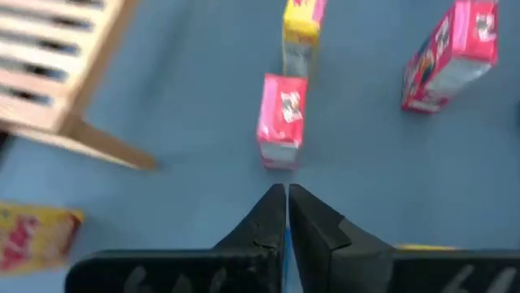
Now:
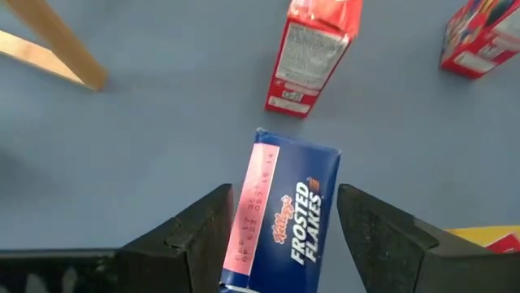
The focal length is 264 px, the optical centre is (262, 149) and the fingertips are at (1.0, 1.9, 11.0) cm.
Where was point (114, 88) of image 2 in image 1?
[161, 168]
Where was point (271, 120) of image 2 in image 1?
[270, 173]
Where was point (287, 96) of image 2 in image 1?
[276, 163]
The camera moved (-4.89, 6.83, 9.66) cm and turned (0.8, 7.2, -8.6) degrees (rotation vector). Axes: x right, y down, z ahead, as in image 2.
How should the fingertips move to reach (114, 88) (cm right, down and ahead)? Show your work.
In image 1: (161, 168)
Lens distortion: small
With the camera's turn undone = (161, 168) rotated by (-0.8, -7.2, 8.6) degrees = (119, 154)
Shift in y = 154 - 88 = 66 px
Pixels from centre = 154 - 149 = 5 px
Depth = (focal length · move down - pixels from centre · move ahead) / shift = (264 · 6.83 - 5 · 9.66) / 66 = (1803.12 - 48.3) / 66 = 1754.82 / 66 = 26.6 cm
Right of the camera = (x - centre x) · depth / focal length = (114 - 262) · 26.6 / 264 = -14.9 cm
Down from the camera = (y - centre y) · depth / focal length = (88 - 149) · 26.6 / 264 = -6.1 cm
Offset = (right, down, depth) - fingertips = (-14.9, -6.1, 26.6) - (1.0, 1.9, 11.0) = (-15.9, -8.0, 15.6) cm
Between the fingers? no
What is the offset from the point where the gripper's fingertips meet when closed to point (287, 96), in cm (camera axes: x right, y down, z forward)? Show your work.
In image 1: (276, 163)
Lens distortion: small
With the camera's turn undone = (276, 163) rotated by (-0.8, -7.2, 8.6) degrees = (240, 166)
Shift in y = 166 - 96 = 70 px
Pixels from centre = 166 - 149 = 17 px
Depth = (focal length · move down - pixels from centre · move ahead) / shift = (264 · 6.83 - 17 · 9.66) / 70 = (1803.12 - 164.22) / 70 = 1638.9 / 70 = 23.4 cm
Right of the camera = (x - centre x) · depth / focal length = (287 - 262) · 23.4 / 264 = 2.2 cm
Down from the camera = (y - centre y) · depth / focal length = (96 - 149) · 23.4 / 264 = -4.7 cm
Offset = (right, down, depth) - fingertips = (2.2, -4.7, 23.4) - (1.0, 1.9, 11.0) = (1.2, -6.6, 12.4) cm
Between the fingers? no
